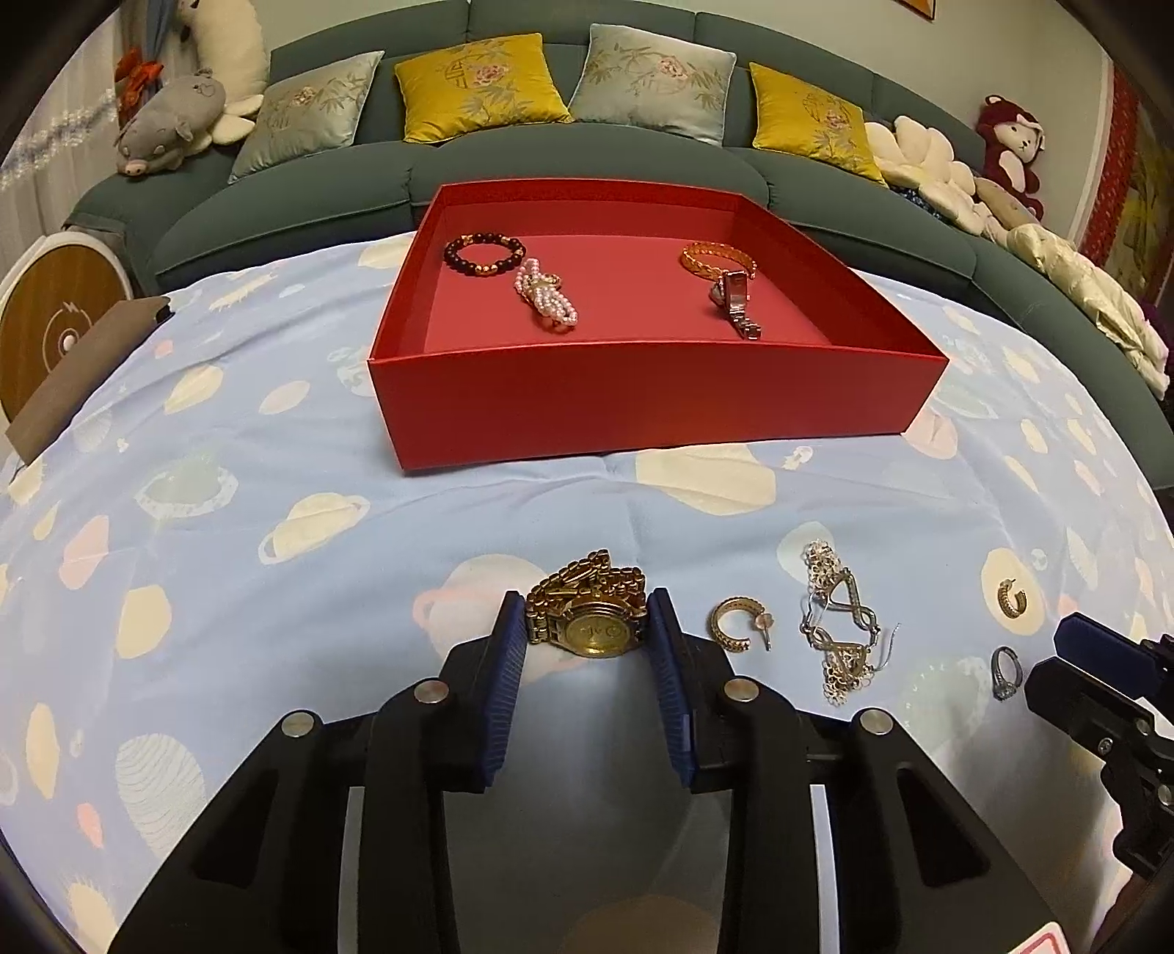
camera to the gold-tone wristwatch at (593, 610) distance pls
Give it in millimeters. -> 116
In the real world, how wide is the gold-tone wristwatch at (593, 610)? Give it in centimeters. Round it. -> 3
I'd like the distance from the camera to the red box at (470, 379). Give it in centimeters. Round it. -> 13
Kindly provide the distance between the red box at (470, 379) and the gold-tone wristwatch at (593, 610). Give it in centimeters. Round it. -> 7
